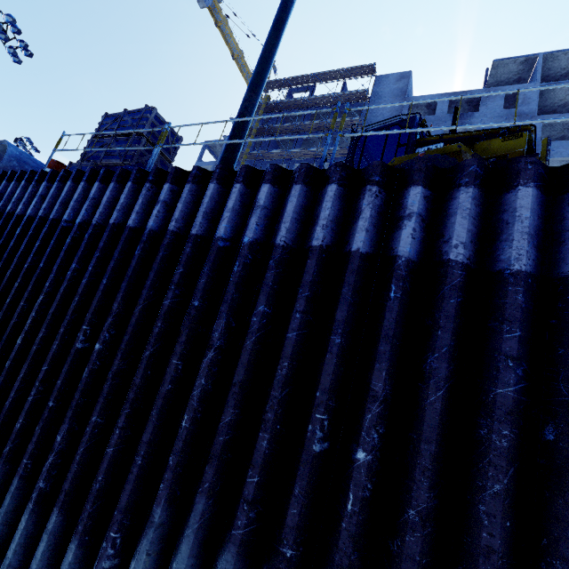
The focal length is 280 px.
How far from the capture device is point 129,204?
17.4 feet

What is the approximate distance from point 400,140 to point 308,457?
28.3 feet

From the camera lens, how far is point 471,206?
2984 mm

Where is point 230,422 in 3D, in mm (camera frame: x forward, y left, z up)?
(3201, 605, -1556)

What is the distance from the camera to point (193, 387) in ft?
11.6

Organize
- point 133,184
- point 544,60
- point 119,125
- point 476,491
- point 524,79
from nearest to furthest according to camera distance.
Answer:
point 476,491 < point 133,184 < point 119,125 < point 544,60 < point 524,79

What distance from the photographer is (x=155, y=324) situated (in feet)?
13.3

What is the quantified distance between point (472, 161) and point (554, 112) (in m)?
40.4

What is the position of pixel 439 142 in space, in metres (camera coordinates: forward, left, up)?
(6.90, -3.76, 3.44)

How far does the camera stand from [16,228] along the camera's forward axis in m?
6.63

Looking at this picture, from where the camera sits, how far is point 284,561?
2.59m

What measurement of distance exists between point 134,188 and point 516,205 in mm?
5823

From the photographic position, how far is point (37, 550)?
357 cm

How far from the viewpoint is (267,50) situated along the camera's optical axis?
20.8 ft

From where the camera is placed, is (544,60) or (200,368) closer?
(200,368)

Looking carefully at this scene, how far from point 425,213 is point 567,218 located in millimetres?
1220

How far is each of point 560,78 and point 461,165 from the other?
43.1m

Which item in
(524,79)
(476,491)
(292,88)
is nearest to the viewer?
(476,491)

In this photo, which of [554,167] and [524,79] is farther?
[524,79]

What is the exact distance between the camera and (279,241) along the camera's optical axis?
12.2 ft

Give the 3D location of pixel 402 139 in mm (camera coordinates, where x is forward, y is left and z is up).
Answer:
(8188, -3390, 4183)

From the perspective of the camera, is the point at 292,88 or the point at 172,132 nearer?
the point at 172,132

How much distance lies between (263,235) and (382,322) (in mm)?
1983
